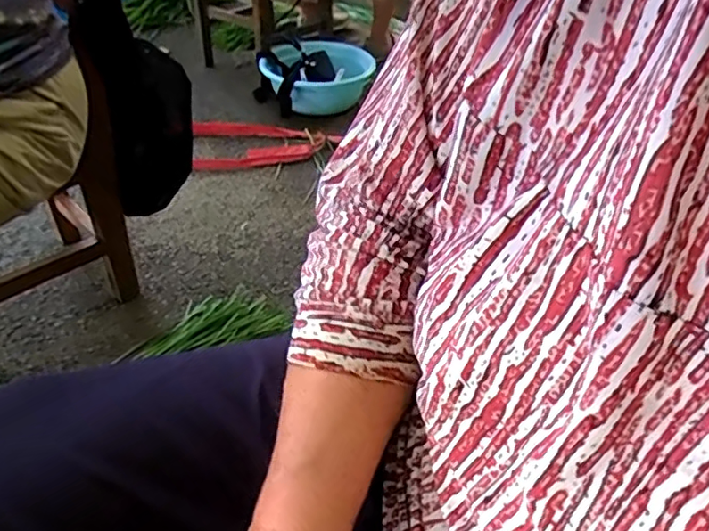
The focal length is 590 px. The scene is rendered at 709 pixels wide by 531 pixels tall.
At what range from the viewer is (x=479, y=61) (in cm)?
21.0

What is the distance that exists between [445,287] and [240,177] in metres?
1.21

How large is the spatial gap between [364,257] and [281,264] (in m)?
0.84

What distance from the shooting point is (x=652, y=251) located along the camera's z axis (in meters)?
0.16

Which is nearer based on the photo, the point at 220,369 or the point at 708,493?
the point at 708,493

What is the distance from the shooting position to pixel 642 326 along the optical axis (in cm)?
17.2

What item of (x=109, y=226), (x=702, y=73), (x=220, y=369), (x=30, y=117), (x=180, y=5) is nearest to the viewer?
(x=702, y=73)

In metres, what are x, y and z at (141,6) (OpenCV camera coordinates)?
(-0.864, -1.050, 2.378)

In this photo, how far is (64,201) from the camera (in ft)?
3.68

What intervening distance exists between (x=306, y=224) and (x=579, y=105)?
1.05m

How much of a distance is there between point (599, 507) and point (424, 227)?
149 mm

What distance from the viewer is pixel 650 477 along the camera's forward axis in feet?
0.62

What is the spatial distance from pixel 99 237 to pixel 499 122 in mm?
892

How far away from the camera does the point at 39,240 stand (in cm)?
123.8

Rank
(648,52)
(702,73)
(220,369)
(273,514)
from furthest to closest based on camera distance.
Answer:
(220,369)
(273,514)
(648,52)
(702,73)

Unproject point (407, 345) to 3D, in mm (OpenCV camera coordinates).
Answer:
(26, 39, 287)

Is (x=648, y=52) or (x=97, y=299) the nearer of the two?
(x=648, y=52)

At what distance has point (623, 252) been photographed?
168mm

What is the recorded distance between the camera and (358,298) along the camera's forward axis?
28.5 centimetres

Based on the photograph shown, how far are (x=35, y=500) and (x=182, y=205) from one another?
1.07 m

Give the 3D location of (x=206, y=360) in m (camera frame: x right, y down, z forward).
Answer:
(-0.089, 0.057, 0.351)

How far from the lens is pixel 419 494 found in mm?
280
